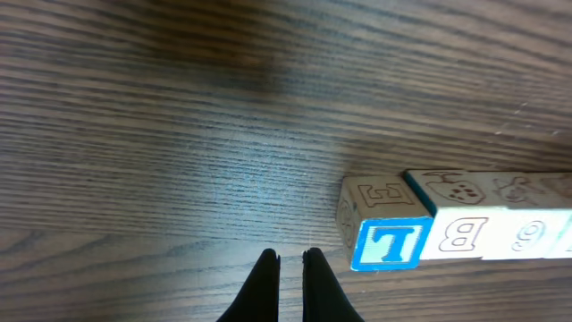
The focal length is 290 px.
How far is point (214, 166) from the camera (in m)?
0.128
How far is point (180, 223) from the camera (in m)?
0.143
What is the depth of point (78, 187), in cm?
12.8
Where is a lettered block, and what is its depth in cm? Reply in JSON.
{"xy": [384, 220], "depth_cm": 11.2}
